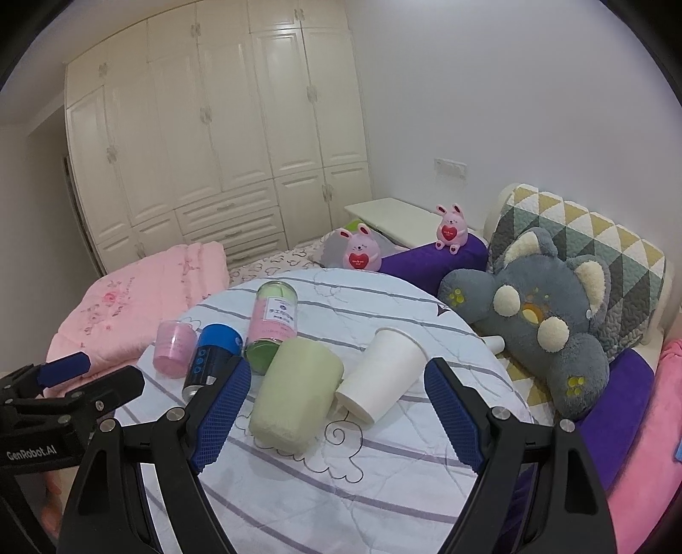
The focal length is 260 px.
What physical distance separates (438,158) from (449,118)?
26.0cm

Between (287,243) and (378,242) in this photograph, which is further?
(287,243)

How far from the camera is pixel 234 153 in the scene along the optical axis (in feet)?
5.288

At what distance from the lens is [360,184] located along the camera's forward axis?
2.089m

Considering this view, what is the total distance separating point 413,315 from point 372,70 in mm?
1916

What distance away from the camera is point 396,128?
4.845ft

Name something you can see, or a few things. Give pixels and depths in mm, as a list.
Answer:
- white paper cup (382, 375): 243 mm
- green cylinder (296, 394): 228 mm
- round striped table (341, 477): 203 mm
- grey plush pillow (550, 320): 514 mm

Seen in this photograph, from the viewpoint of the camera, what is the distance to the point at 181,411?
0.071 m

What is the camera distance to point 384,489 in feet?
0.613

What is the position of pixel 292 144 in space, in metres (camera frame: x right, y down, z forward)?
(-0.328, -1.111, 1.734)

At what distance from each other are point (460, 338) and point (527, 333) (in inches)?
16.97

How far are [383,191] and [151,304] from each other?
1.767 m

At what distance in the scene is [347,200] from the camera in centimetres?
212.0

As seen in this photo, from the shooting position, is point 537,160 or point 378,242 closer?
point 537,160

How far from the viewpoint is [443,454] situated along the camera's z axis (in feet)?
0.671

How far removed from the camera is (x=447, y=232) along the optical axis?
83.0 cm

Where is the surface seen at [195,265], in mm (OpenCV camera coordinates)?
(-711, -134, 1193)

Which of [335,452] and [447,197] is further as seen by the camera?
[447,197]
